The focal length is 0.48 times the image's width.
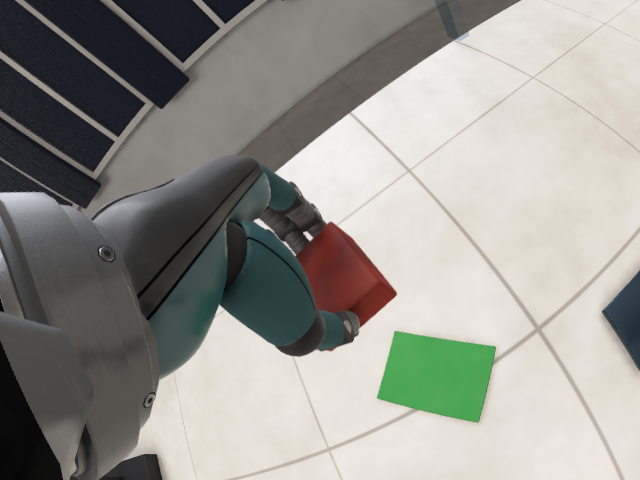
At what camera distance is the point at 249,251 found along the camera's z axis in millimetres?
89

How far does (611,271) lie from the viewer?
0.247 meters

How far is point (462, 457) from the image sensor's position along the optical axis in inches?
10.24

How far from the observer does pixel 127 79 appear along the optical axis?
1.550 m

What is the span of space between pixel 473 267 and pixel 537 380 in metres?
0.161

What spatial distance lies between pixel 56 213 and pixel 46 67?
2.408m

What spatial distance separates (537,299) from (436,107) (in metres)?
0.366

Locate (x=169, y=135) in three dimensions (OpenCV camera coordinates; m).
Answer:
(-1.180, -0.820, 2.132)

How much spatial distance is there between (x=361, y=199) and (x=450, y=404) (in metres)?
0.331

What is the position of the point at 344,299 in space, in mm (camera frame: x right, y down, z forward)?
(14, 34, 175)

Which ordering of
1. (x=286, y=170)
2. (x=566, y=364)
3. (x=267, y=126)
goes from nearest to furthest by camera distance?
(x=566, y=364)
(x=286, y=170)
(x=267, y=126)

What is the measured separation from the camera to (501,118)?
0.409m

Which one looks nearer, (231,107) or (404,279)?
(404,279)

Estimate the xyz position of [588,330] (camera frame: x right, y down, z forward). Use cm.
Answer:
(29.9, 10.1, 24.2)

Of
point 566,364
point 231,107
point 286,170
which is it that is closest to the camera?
point 566,364

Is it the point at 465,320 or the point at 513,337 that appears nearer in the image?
the point at 513,337

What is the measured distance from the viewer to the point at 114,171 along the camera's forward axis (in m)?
2.123

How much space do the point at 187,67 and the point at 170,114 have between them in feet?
1.458

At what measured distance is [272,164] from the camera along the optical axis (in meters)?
2.137

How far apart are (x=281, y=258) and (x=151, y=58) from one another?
6.981 feet

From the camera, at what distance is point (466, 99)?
46.0cm

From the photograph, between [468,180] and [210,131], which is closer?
[468,180]

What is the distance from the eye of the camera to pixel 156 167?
2.275 m
